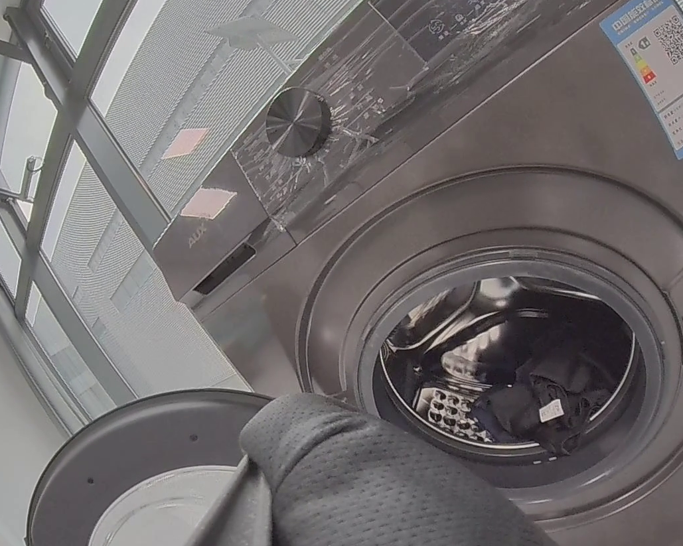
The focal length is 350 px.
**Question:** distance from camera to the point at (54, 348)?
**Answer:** That's 2.6 metres.

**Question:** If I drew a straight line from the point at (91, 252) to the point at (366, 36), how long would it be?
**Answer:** About 2.2 metres.

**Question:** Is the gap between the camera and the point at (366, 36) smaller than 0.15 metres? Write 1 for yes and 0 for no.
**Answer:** 0

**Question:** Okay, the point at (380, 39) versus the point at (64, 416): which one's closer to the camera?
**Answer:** Closer: the point at (380, 39)

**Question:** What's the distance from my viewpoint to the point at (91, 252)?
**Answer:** 1.8 metres or so.

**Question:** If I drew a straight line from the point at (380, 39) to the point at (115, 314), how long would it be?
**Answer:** roughly 2.3 metres

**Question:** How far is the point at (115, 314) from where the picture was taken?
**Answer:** I'd estimate 1.9 metres.

